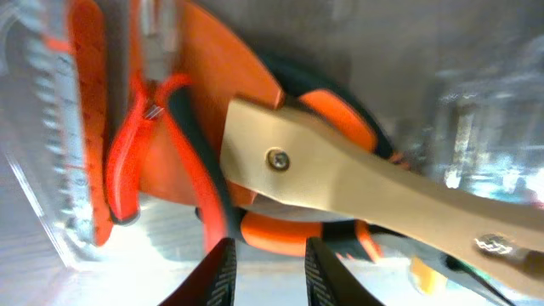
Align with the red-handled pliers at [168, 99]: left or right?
left
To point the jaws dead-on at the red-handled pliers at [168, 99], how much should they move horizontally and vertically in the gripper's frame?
left: 40 mm, then up: 44 mm
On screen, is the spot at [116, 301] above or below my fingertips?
below
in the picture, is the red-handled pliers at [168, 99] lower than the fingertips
no
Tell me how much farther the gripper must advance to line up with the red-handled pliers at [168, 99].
about 36 mm
